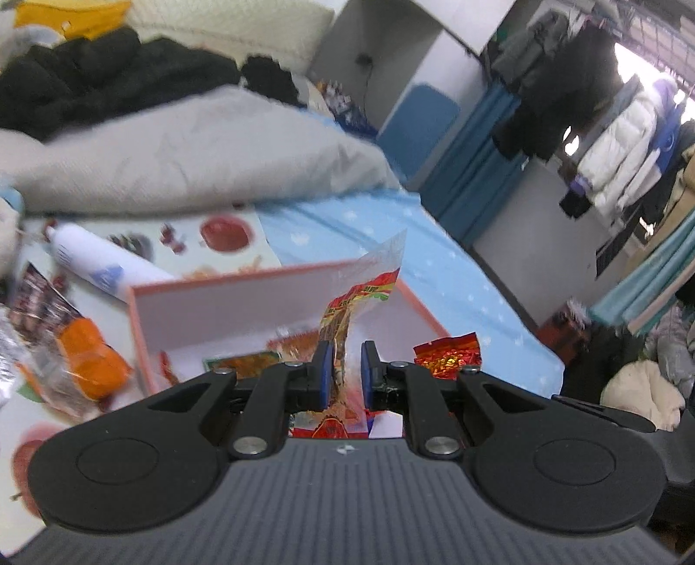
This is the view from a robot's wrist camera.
**Question:** What is the distance between the camera and the open pink-rimmed box at (226, 287)? In centimeters, please. Return JSON.
**Answer:** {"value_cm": 31.2}

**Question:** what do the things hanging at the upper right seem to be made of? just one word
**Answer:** fabric

**Question:** Estimate the camera's range to the spot at (100, 260). In centimeters, please. Return JSON.
**Answer:** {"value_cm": 30.2}

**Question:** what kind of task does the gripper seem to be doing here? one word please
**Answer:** packing

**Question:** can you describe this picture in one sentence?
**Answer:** a black gripper holds a shiny, colorful packet over an open box with a pink rim, with bedding behind it and clothes hanging on the right.

